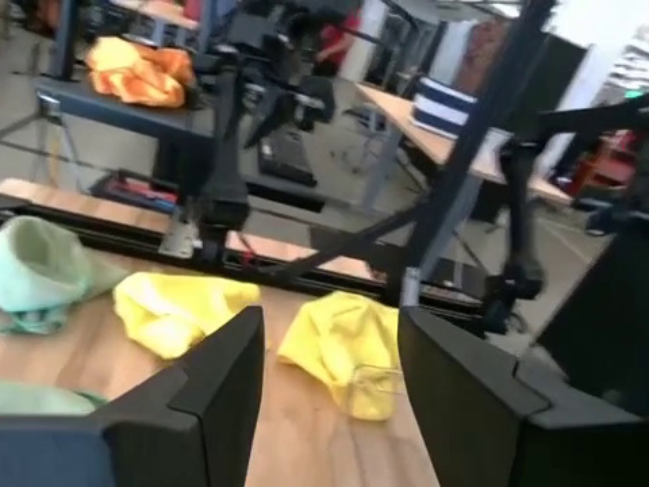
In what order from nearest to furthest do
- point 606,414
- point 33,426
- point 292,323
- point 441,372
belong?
point 33,426 < point 606,414 < point 441,372 < point 292,323

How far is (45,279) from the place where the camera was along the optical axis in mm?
531

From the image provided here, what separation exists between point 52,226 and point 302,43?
44.7 centimetres

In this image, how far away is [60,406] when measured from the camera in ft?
1.371

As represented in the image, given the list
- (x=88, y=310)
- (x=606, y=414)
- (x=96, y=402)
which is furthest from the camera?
(x=88, y=310)

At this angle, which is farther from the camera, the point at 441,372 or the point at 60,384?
the point at 60,384

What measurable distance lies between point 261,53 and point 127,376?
0.416 meters

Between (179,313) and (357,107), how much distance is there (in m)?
4.707

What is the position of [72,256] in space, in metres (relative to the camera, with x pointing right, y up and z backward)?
(-0.370, -0.019, -0.614)

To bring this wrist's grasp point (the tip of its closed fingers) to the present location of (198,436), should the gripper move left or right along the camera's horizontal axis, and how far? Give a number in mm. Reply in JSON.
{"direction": "left", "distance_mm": 19}

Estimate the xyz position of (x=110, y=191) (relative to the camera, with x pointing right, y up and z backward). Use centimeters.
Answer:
(-91.7, 22.3, -180.5)

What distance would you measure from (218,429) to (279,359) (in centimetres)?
60.9

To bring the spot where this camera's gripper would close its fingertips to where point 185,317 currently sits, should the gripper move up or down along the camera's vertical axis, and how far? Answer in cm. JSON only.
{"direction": "down", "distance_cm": 8.1}

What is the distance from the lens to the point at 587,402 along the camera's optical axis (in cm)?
6.4

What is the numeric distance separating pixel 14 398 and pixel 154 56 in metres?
0.924

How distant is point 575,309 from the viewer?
102.86 inches

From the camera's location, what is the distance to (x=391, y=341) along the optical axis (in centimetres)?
76.9

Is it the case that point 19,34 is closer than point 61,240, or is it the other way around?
point 61,240

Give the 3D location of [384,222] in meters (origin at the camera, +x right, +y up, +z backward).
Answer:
(0.105, 0.037, -0.794)

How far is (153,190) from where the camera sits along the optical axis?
6.308ft

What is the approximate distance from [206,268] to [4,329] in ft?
1.080

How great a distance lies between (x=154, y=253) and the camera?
0.748 meters

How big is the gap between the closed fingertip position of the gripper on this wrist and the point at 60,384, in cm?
50.7

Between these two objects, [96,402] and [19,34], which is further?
[19,34]

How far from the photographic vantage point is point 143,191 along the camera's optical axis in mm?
1907

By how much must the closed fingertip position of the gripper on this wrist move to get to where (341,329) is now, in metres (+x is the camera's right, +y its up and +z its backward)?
(0.024, -0.121, -0.614)

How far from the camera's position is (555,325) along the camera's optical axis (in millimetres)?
2716
